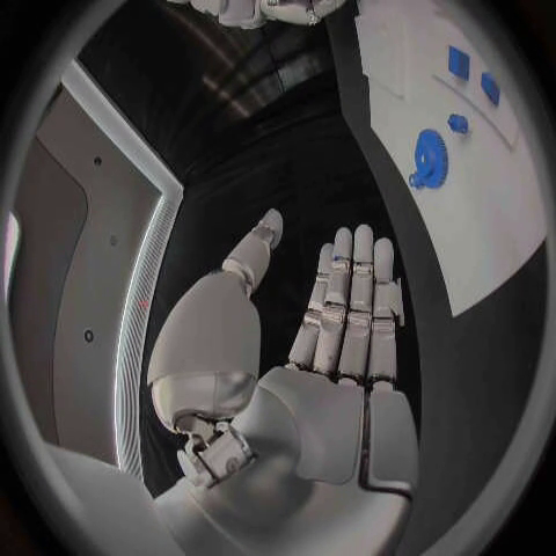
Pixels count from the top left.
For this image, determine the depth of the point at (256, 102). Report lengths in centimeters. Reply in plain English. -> The camera is separated from the point at (256, 102) by 91.0 centimeters.
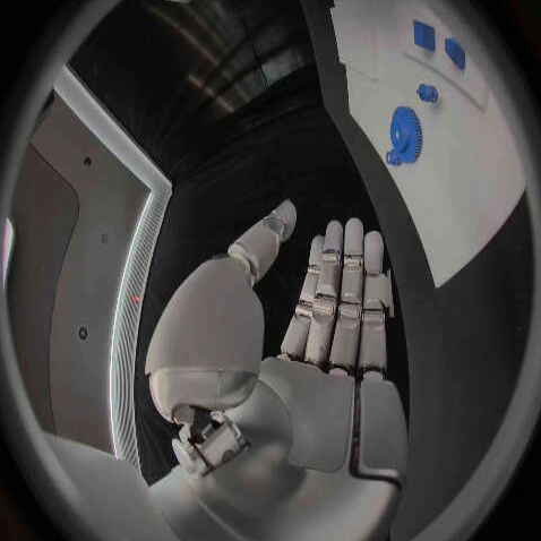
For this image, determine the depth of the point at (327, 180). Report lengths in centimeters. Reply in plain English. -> The camera is separated from the point at (327, 180) by 71.3 centimeters.
